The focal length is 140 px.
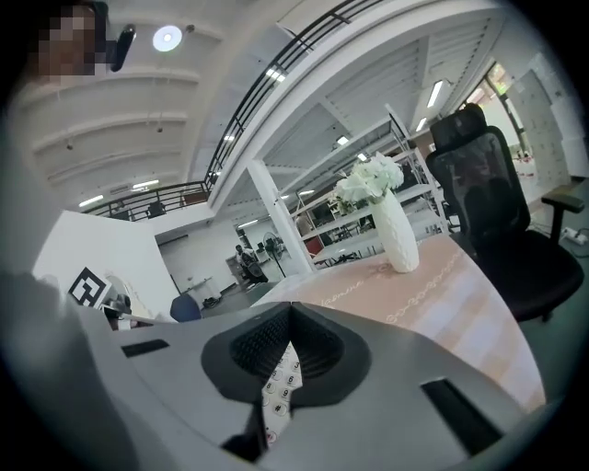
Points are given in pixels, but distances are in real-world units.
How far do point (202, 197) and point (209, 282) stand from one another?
2887 mm

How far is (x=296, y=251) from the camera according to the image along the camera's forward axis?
229.0 cm

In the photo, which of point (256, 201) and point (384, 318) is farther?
point (256, 201)

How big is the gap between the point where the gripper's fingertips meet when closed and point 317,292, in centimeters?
33.2

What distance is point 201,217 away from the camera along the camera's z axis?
3.631 m

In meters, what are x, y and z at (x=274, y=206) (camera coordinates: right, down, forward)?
(-0.300, -0.447, 2.248)

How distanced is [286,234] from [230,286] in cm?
368.5

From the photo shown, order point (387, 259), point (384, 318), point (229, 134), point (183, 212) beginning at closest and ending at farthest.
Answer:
point (384, 318) → point (387, 259) → point (229, 134) → point (183, 212)

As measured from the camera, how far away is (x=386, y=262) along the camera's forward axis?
34.2 centimetres

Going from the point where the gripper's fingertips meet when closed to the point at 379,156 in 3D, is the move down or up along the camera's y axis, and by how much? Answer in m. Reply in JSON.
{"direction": "up", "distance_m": 0.207}

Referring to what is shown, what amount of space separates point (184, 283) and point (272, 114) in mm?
5067

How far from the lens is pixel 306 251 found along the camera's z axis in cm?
235.5

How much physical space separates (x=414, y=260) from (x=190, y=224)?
4.570 m

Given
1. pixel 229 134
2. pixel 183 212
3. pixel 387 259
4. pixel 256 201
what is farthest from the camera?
pixel 256 201

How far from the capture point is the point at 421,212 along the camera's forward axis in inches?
58.66

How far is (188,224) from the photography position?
133.39 inches

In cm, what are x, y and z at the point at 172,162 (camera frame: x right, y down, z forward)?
(-548.8, -325.7, 473.0)

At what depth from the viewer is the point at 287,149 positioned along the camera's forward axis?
111.52 inches

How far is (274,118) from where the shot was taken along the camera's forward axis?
1.665 metres

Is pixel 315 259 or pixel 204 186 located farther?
pixel 204 186

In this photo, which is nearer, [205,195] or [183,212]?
[183,212]

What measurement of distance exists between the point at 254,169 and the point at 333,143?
2.188 m

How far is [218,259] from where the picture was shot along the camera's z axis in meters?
4.622

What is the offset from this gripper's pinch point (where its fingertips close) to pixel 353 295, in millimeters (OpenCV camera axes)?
(150, 93, 188)

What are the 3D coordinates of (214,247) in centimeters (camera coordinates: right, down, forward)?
(-283.2, 52.0, 464.9)

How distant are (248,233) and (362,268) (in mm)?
5677

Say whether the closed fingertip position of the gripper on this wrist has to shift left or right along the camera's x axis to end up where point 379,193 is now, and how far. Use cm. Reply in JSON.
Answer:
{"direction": "right", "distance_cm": 16.0}
